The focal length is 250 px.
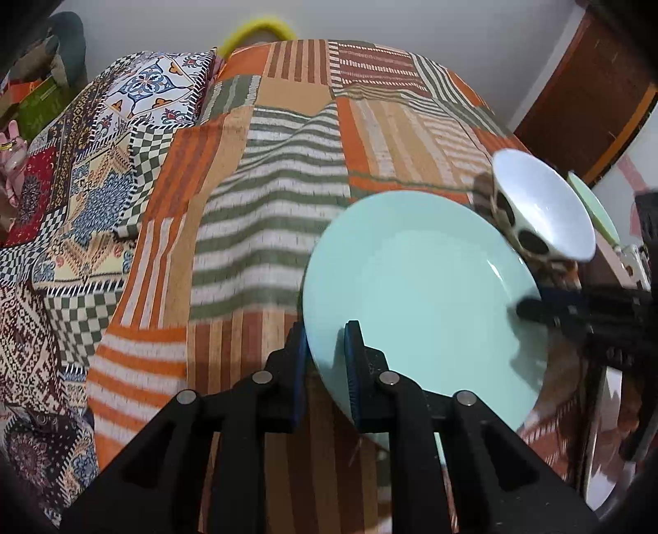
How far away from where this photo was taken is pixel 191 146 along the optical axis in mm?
253

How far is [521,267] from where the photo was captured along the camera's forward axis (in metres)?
0.165

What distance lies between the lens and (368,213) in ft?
0.519

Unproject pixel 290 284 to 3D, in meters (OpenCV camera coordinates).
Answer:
(-0.022, 0.011, 0.141)

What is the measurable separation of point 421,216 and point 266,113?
24.5 centimetres

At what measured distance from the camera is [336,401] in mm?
102

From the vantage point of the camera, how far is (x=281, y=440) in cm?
9.8

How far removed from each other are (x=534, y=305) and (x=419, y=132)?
0.766ft

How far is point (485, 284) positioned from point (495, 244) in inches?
1.52

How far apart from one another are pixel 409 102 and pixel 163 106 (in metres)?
0.397

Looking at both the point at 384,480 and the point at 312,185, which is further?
the point at 312,185

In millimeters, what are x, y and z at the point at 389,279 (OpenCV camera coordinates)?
(35, 8, 148)

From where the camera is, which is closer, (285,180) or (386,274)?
(386,274)

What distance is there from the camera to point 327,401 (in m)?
0.114

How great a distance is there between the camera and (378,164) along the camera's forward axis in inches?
8.42

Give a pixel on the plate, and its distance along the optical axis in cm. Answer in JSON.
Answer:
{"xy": [415, 296], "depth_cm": 14.9}

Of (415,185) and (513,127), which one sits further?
(513,127)

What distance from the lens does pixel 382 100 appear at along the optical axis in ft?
1.007
